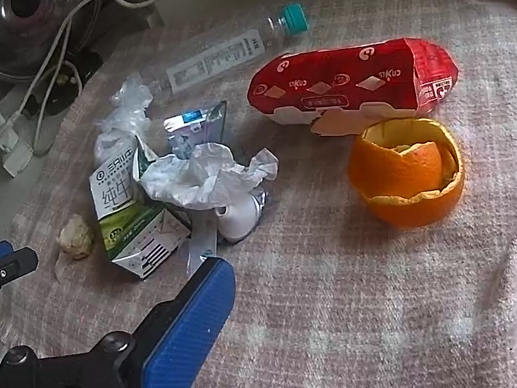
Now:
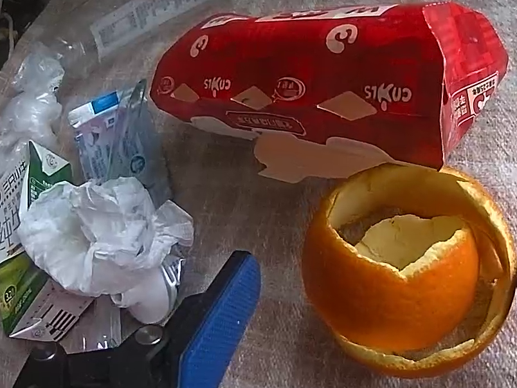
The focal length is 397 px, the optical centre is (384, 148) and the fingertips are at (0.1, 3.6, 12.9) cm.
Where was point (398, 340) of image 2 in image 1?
[399, 191]
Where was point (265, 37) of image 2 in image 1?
[324, 58]
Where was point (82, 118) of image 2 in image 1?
[174, 126]
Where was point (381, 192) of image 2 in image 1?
[389, 137]
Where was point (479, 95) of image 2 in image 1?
[440, 87]
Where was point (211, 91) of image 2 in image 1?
[294, 87]
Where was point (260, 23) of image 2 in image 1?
[320, 52]
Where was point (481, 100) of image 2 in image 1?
[442, 91]
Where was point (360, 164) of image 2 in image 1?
[378, 118]
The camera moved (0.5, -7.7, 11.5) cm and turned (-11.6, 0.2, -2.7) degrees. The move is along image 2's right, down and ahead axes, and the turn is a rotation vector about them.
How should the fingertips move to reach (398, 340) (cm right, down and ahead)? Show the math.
Match in image 1: (399, 191)
Lens distortion: significant, but it mostly cancels in the depth
Without the rotation = (399, 191) rotated by (11.6, -0.2, 2.7) degrees = (397, 111)
Shift in y = 111 - 340 = -229 px
Pixels from centre = 111 - 148 = -37 px
Depth = (focal length · move down - pixels from centre · move ahead) / shift = (397 · (-7.7) - (-37) · 11.5) / (-229) = (-3056.9 - (-425.5)) / (-229) = -2631.4 / (-229) = 11.5 cm
Right of the camera ≈ 0.4 cm
Down from the camera ≈ 6.1 cm
From the fingertips = (right, down, depth) - fingertips = (0.4, 6.1, 11.5) - (0.1, 3.6, 12.9) = (0.3, 2.5, -1.4) cm
If I closed now, would that point be between the fingertips? no
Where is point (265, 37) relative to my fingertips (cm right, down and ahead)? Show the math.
Match in image 1: (324, 58)
Lens distortion: small
Without the rotation = (324, 58) rotated by (11.6, -0.2, 2.7) degrees = (325, -35)
Shift in y = -35 - 37 = -72 px
Pixels from centre = -35 - 148 = -183 px
Depth = (focal length · move down - pixels from centre · move ahead) / shift = (397 · (-7.7) - (-183) · 11.5) / (-72) = (-3056.9 - (-2104.5)) / (-72) = -952.4 / (-72) = 13.2 cm
Right of the camera ≈ -4.3 cm
Down from the camera ≈ -3.9 cm
From the fingertips = (right, down, depth) - fingertips = (-4.3, -3.9, 13.2) - (0.1, 3.6, 12.9) = (-4.4, -7.5, 0.3) cm
If I closed now, would that point be between the fingertips? no
